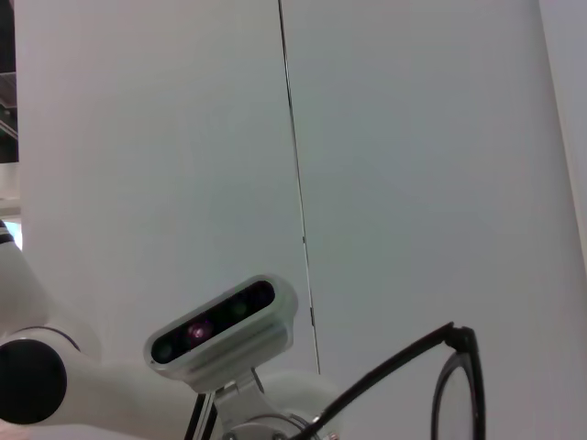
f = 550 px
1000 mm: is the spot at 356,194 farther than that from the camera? No
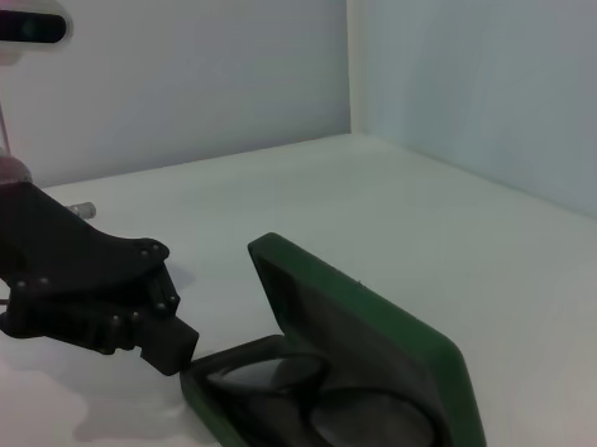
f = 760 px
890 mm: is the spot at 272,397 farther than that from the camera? No
